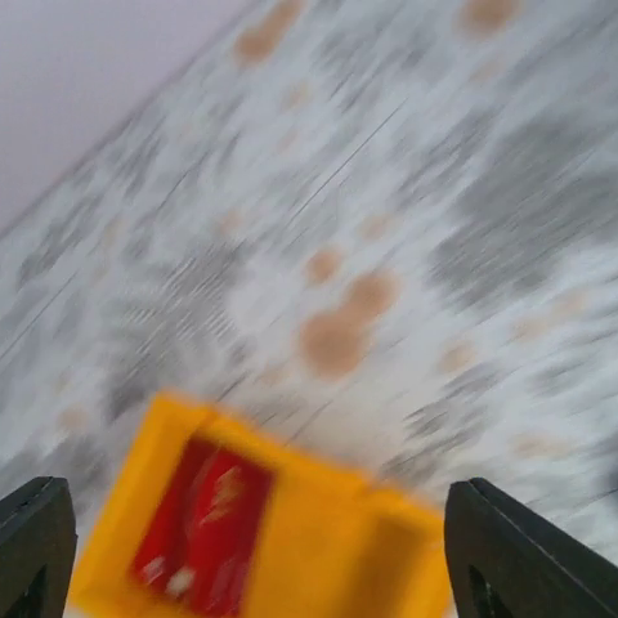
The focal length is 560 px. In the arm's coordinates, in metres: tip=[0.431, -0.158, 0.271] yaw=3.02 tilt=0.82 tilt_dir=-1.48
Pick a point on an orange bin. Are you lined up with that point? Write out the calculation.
Orange bin: pixel (349, 559)
Where the gripper would land if lowered straight down: (359, 514)
Offset right in the image ≈ -0.008 m
Offset up in the image ≈ -0.025 m
Image right, in the arm's axes = (cos(yaw), sin(yaw)) = (cos(3.02), sin(3.02)) = (-0.993, 0.121)
Image up, in the arm's axes = (-sin(yaw), cos(yaw)) = (-0.121, -0.993)
Move = offset right × image right + offset up × image up = -0.008 × (-0.993, 0.121) + (-0.025) × (-0.121, -0.993) = (0.011, 0.024) m
New position = tip + move = (0.431, -0.158) + (0.011, 0.024) = (0.442, -0.134) m
Distance to move = √(0.011² + 0.024²) = 0.026 m
Lined up (within 0.02 m)? 0.026 ≥ 0.02, so no
